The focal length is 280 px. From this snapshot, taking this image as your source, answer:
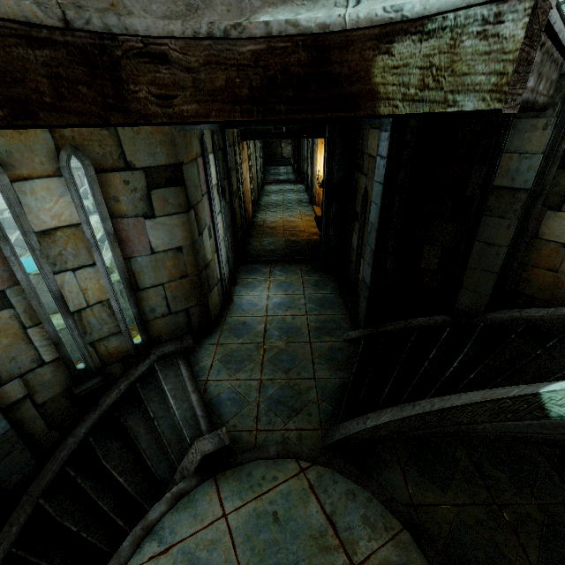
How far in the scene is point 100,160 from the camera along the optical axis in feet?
12.6

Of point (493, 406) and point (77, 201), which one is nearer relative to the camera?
point (493, 406)

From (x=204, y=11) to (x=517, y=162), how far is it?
11.7ft

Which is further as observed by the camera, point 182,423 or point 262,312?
point 262,312

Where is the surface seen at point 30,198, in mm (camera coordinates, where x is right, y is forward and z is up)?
(-3189, 3574, 1067)

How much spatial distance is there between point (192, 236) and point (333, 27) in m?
3.95

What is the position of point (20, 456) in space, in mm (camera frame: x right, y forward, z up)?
(-3898, 4207, -2597)

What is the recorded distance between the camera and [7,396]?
13.0 feet

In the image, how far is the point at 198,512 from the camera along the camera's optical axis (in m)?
3.22

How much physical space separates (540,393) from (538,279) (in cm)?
287

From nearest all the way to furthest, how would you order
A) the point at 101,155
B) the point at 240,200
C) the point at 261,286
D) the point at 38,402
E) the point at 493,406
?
the point at 493,406
the point at 101,155
the point at 38,402
the point at 261,286
the point at 240,200

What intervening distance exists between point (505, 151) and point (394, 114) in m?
2.61

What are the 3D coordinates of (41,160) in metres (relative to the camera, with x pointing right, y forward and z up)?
(-3.00, 3.51, 1.52)

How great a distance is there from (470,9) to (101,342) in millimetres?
5718

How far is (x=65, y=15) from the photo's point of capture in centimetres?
135

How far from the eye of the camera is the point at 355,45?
1.57 metres

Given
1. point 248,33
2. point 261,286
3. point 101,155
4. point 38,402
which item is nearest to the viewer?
point 248,33

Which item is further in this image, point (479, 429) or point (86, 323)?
point (86, 323)

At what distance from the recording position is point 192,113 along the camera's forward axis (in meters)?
1.76

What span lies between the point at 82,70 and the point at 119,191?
295 cm

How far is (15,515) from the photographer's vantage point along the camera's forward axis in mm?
4199

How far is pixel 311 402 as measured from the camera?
4.46m

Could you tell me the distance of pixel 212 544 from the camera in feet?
9.74
